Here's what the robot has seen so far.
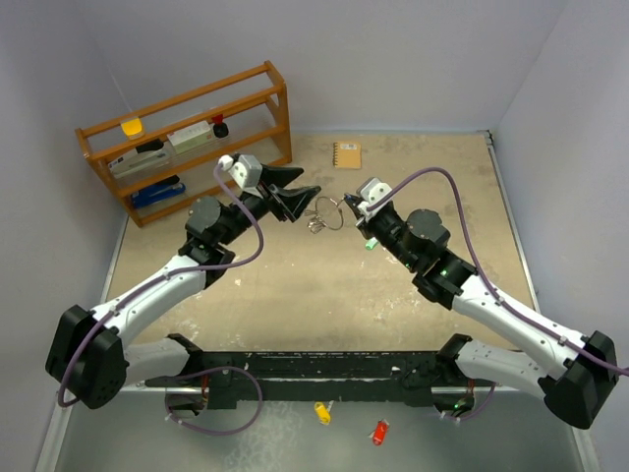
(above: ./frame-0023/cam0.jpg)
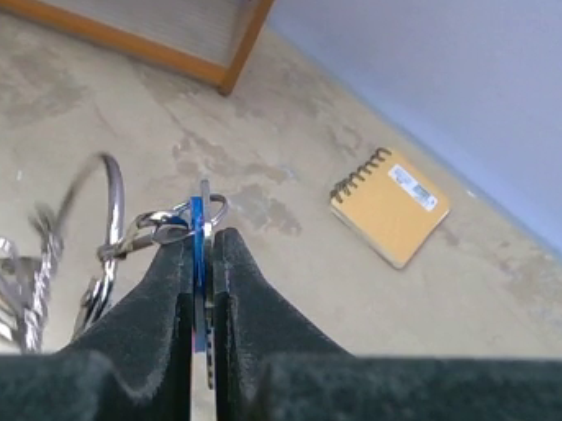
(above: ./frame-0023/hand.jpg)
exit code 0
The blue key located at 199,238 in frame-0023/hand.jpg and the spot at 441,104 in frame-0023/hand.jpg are 568 mm apart.
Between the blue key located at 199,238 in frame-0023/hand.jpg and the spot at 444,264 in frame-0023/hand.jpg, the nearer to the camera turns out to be the blue key located at 199,238 in frame-0023/hand.jpg.
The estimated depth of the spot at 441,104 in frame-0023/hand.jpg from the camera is 659 mm.
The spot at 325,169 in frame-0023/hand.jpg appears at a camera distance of 591 mm.
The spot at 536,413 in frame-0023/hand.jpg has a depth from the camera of 34 mm.
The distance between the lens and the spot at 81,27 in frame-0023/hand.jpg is 544 mm.
